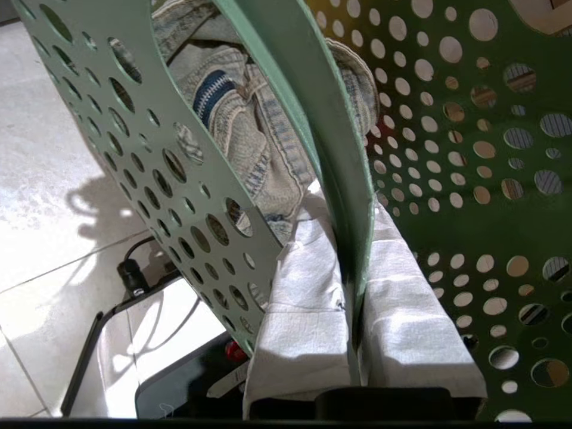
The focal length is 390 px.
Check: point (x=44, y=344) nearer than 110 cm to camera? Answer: Yes
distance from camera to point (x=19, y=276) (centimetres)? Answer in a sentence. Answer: The z-distance from the camera to point (x=19, y=276) is 66.4 cm.
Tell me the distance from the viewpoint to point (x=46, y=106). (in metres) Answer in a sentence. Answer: Point (x=46, y=106) has a depth from the camera of 0.710 m.
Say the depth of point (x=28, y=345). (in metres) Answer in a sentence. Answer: Along the camera's viewing axis, point (x=28, y=345) is 0.656 m out.
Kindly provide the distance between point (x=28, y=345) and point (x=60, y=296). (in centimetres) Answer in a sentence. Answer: In the real scene, point (x=28, y=345) and point (x=60, y=296) are separated by 8.8 cm, point to point.
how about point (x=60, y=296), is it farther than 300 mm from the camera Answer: Yes
